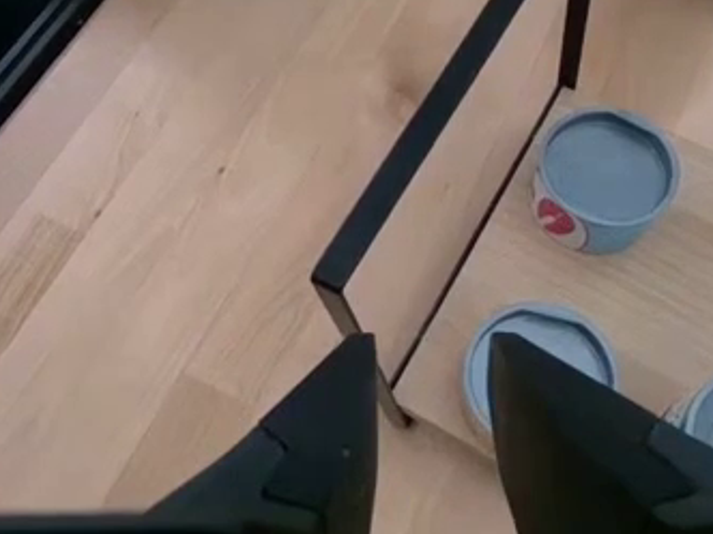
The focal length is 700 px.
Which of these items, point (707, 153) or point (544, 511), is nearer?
point (544, 511)

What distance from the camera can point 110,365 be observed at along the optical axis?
0.37 metres

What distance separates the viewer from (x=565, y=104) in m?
0.37

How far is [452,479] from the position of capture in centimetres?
34.0

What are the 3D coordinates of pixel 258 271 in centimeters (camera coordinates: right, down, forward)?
(-5.4, 0.2, 38.5)

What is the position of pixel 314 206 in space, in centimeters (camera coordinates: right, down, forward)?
(-2.4, -3.5, 39.8)

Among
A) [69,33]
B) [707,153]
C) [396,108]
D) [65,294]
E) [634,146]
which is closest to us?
[634,146]

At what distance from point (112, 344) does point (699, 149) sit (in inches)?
12.99

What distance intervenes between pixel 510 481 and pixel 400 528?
25.9 cm

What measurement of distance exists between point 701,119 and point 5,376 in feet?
1.39

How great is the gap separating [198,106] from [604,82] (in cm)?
25.1

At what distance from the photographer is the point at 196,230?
0.40 meters

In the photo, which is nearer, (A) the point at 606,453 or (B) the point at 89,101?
(A) the point at 606,453

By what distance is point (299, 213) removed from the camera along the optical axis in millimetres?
397

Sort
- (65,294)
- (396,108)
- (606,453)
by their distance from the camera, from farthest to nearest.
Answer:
1. (396,108)
2. (65,294)
3. (606,453)

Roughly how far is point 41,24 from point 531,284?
1.173 feet

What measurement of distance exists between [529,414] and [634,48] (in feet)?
1.33

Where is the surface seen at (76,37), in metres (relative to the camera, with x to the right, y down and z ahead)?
(-0.185, -0.152, 0.455)

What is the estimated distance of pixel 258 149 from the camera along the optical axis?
0.41 metres

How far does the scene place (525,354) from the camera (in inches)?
3.68

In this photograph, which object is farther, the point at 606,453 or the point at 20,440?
the point at 20,440

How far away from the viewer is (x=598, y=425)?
0.237 feet

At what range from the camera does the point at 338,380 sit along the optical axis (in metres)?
0.08
